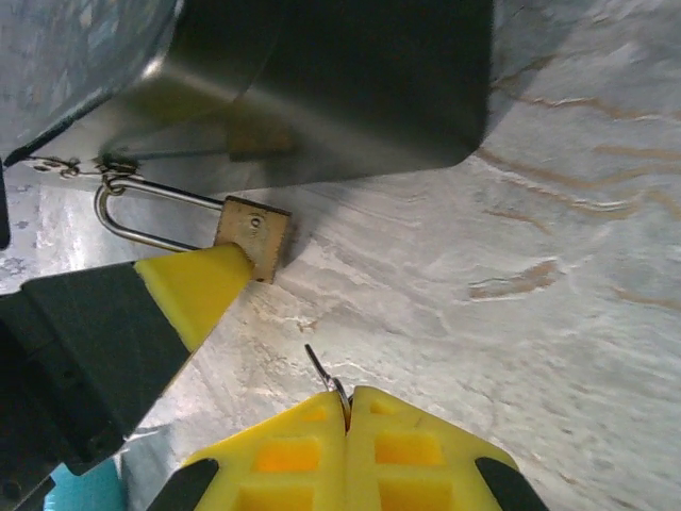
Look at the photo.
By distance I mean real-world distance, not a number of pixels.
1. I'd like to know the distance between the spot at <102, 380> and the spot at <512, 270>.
roughly 0.13 m
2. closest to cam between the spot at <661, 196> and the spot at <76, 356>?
The spot at <661, 196>, it seems.
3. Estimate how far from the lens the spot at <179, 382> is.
The depth is 0.24 m.
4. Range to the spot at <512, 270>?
I'd estimate 0.11 m.
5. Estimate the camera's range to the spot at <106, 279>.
Approximately 0.13 m.
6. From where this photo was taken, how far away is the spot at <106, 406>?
The depth is 0.13 m.
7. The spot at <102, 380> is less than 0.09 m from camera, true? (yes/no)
no
